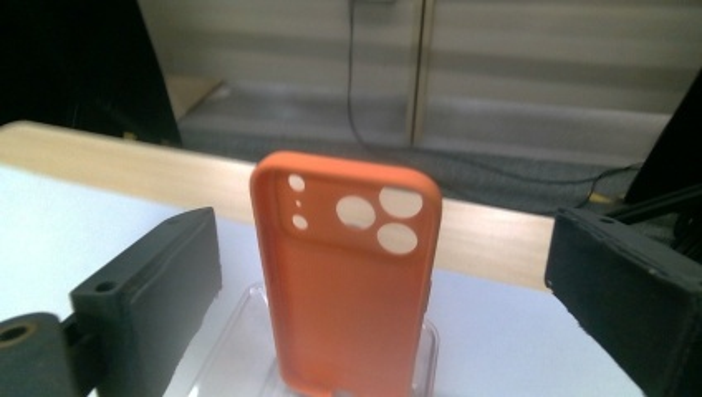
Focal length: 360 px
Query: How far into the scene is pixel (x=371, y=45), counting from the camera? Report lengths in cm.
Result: 128.7 centimetres.
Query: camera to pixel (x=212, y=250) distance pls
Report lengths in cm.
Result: 8.8 centimetres.
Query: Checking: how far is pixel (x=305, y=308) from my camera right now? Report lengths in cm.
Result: 18.0 centimetres.
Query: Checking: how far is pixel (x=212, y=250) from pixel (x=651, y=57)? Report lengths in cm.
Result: 147.6 centimetres.
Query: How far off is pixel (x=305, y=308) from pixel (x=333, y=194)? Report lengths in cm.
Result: 7.0 centimetres.
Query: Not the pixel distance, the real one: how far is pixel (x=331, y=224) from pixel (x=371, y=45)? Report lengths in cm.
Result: 127.0 centimetres.
